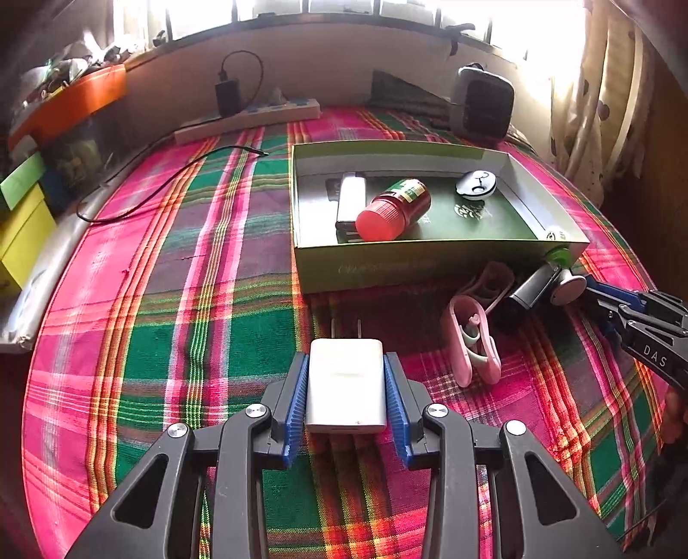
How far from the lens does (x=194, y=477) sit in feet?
0.177

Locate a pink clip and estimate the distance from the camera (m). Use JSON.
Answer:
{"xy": [470, 344], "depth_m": 0.124}

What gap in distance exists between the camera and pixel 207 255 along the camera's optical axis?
173 millimetres

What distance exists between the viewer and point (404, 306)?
150 mm

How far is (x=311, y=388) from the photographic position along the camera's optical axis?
10.3 cm

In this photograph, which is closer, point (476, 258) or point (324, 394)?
point (324, 394)

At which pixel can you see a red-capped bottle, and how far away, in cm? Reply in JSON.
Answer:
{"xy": [393, 210], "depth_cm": 15.6}

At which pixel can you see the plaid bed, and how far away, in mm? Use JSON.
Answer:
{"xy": [172, 301], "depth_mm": 148}

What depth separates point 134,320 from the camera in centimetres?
13.8

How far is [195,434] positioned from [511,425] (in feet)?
0.331

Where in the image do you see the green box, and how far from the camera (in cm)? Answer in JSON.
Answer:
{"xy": [430, 266], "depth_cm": 14.8}

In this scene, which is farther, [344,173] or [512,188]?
[512,188]

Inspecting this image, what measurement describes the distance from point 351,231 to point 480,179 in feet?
0.472

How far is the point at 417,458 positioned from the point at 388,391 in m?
0.037

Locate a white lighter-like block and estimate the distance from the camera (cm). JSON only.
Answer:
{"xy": [350, 200], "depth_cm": 19.2}

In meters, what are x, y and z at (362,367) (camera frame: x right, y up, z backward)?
(0.008, -0.032, -0.109)

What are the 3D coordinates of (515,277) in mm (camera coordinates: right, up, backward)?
(113, 10, -147)

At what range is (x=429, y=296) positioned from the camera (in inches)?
6.09

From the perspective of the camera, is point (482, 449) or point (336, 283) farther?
point (336, 283)

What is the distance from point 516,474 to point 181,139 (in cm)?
53.2

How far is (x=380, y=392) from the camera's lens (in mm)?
102

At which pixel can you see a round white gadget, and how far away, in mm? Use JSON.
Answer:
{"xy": [475, 185], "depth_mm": 211}

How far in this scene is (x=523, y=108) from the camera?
452 mm
